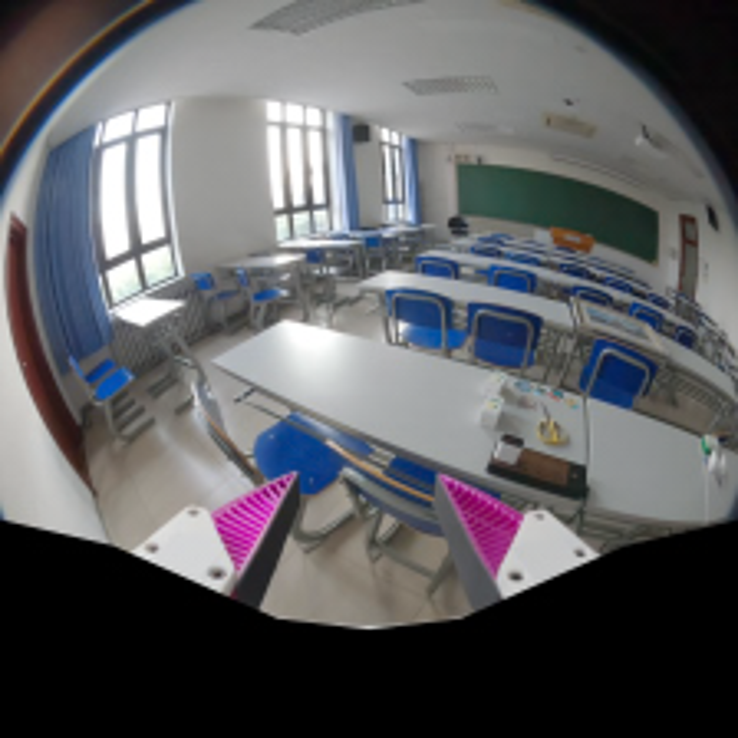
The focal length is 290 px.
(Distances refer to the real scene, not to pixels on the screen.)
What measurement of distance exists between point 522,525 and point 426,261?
230.3cm

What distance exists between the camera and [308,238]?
12.843 ft

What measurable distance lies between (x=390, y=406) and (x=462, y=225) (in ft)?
20.320

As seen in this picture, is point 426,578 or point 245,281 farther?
point 245,281

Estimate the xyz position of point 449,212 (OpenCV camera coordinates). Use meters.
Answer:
(2.001, -3.879, 6.258)

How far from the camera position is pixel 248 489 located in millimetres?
1378

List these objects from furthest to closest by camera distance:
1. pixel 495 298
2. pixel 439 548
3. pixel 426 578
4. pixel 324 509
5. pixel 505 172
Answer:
pixel 505 172 > pixel 495 298 > pixel 324 509 > pixel 439 548 > pixel 426 578

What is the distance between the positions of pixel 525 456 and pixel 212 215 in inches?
139.95

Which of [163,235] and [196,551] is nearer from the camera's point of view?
[196,551]

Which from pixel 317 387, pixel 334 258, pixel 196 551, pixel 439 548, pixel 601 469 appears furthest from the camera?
pixel 334 258

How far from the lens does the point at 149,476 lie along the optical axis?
1358 mm

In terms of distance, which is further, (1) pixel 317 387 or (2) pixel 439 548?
(2) pixel 439 548

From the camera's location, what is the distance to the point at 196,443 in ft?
5.444

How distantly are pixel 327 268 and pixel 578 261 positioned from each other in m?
3.229

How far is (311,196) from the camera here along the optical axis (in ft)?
12.946

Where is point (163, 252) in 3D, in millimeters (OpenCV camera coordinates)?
(-2330, -1308, 2415)

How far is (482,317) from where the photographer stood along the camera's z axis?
130.2 cm

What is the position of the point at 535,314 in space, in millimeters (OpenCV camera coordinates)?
(755, -243, 1143)

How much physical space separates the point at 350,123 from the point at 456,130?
2313 mm

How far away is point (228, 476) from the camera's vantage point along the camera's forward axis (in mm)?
1448

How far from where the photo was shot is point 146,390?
2.174m

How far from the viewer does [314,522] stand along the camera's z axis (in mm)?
1236

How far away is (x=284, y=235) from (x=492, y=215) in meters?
4.942
